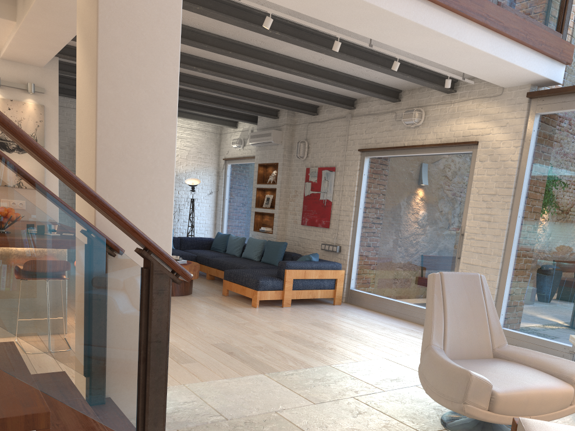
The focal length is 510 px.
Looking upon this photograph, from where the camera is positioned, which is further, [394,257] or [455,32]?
[394,257]

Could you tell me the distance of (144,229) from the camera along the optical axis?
2946mm

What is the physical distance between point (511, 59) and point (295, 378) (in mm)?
3594

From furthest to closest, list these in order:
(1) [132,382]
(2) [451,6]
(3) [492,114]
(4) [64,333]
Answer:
(3) [492,114] > (2) [451,6] > (1) [132,382] > (4) [64,333]

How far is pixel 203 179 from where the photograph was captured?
11345mm

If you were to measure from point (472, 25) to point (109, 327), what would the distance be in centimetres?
416

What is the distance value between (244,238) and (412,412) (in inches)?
253

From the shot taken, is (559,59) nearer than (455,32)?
No

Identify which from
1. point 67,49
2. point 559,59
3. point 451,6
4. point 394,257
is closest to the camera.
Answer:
point 451,6

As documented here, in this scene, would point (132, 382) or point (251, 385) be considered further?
point (251, 385)

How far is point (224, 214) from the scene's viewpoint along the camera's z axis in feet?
37.1

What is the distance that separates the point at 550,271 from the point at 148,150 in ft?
14.4

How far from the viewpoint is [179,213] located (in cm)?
1106

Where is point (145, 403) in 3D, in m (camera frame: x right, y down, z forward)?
(-0.58, 0.75, 1.96)

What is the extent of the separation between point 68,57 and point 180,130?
4.47 meters

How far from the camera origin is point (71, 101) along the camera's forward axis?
386 inches

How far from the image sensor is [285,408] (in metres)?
3.29

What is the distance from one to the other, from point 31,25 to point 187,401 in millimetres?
3684

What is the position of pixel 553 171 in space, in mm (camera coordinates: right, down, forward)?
(2776, -447, 5481)

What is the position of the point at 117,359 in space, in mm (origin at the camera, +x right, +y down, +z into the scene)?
(-669, 557, 1923)

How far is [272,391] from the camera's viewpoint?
142 inches

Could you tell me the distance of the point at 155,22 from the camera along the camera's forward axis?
9.68 ft

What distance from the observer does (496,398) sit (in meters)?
2.79
